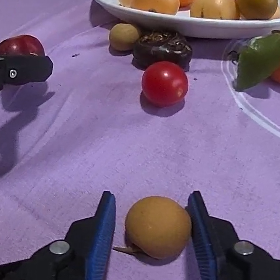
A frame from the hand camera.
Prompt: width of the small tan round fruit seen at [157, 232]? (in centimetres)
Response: Approximately 3 cm.

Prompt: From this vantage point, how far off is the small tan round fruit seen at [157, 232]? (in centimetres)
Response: Approximately 10 cm.

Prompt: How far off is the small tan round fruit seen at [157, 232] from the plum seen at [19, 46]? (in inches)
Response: Approximately 6 in.

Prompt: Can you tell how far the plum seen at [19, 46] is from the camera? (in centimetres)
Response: Approximately 16 cm.

